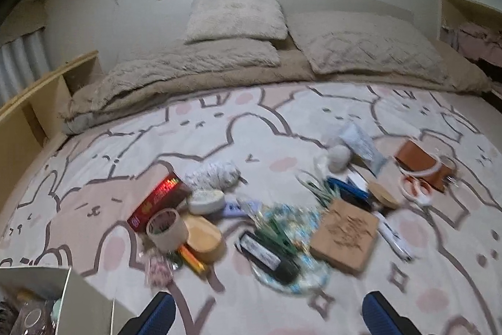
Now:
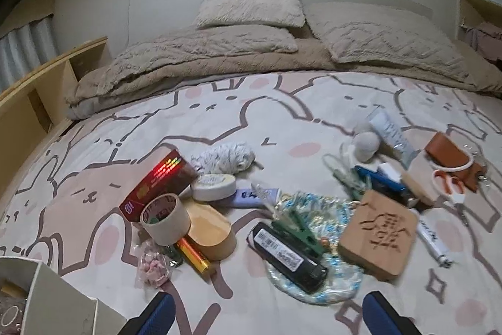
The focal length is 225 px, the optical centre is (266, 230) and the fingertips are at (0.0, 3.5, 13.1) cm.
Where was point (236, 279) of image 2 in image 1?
[227, 277]
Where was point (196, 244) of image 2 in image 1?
[193, 250]
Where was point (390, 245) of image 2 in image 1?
[353, 245]
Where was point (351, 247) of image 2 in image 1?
[319, 248]
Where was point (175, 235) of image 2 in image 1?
[175, 243]
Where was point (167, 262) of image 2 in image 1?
[169, 265]
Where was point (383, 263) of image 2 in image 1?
[346, 260]
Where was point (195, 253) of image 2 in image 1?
[193, 257]
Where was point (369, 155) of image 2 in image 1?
[340, 166]
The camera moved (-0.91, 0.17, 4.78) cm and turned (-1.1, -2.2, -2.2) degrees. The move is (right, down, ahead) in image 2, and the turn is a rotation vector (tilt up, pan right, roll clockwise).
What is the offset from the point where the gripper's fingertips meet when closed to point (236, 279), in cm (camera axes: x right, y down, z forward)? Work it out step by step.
Same point in image 1: (227, 277)
Lens distortion: small
With the camera's turn undone = (227, 277) rotated by (1.1, 2.2, 2.2) degrees = (234, 271)
Disparity in y = 271 − 279 = -8 px, too small to triangulate
Depth by eye ≈ 19.8 cm
Right of the camera ≈ -2.7 cm
Down from the camera ≈ 4.5 cm
Offset = (right, down, depth) − fingertips = (-2.7, 4.5, 19.8) − (0.0, 3.5, 13.1) = (-2.7, 1.0, 6.7) cm
Would the fingertips close on that exact spot? no
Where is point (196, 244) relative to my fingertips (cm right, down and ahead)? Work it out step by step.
Same point in image 1: (193, 250)
Lens distortion: small
With the camera's turn undone = (193, 250) rotated by (1.1, 2.2, 2.2) degrees = (202, 243)
Disparity in x = 202 − 196 = 6 px, too small to triangulate
Depth by eye ≈ 20.1 cm
Right of the camera ≈ -6.5 cm
Down from the camera ≈ 1.4 cm
Offset = (right, down, depth) − fingertips = (-6.5, 1.4, 20.1) − (0.0, 3.5, 13.1) = (-6.5, -2.1, 7.0) cm
Would the fingertips close on that exact spot? no
